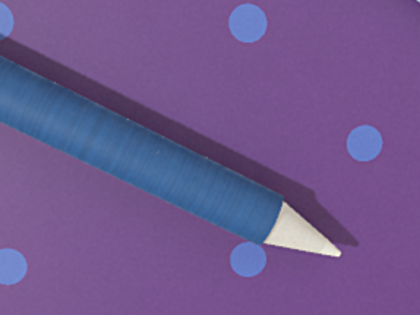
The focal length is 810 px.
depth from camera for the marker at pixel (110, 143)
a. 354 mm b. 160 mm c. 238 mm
c. 238 mm
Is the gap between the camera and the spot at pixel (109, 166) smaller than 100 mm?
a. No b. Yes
a. No
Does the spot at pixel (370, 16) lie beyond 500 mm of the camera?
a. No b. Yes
a. No
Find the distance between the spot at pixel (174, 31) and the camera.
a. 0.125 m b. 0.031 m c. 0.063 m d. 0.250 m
d. 0.250 m
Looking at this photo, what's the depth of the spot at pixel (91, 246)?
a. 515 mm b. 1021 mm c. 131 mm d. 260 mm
d. 260 mm
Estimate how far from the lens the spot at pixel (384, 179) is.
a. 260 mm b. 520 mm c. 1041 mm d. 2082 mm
a. 260 mm
